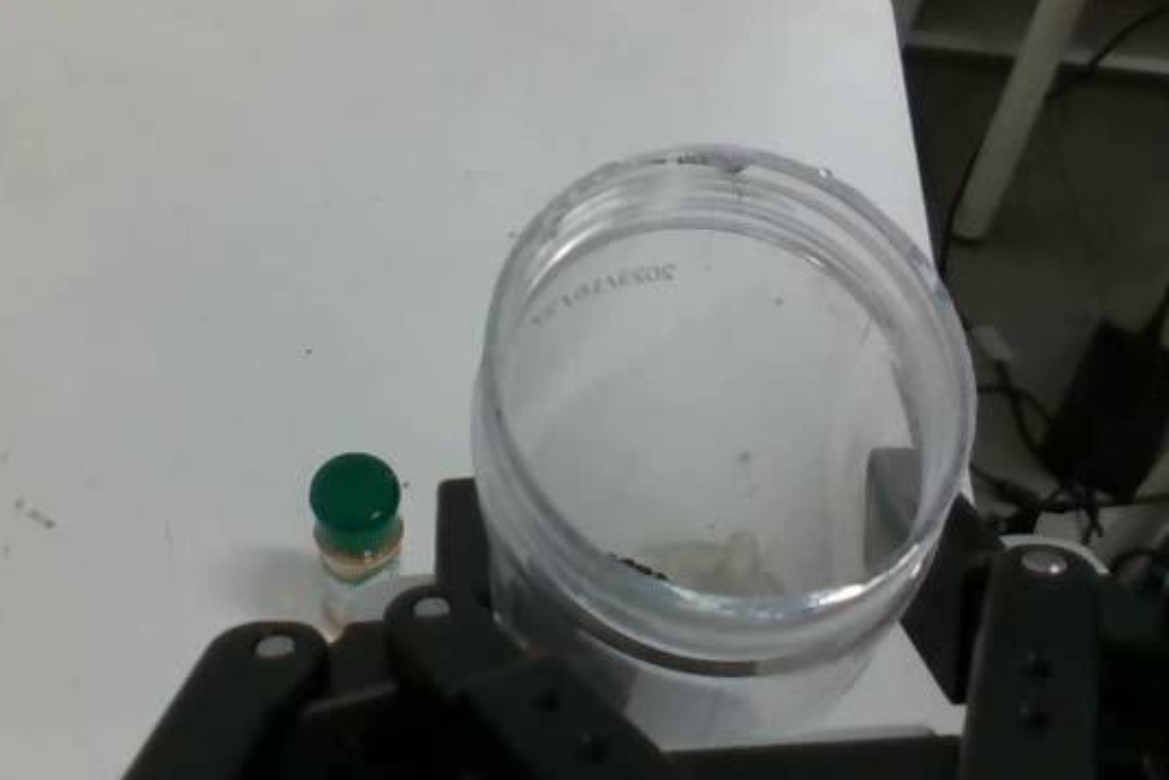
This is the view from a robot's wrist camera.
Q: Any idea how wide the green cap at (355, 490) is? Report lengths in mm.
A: ~34 millimetres
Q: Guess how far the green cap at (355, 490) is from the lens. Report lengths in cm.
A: ~52 centimetres
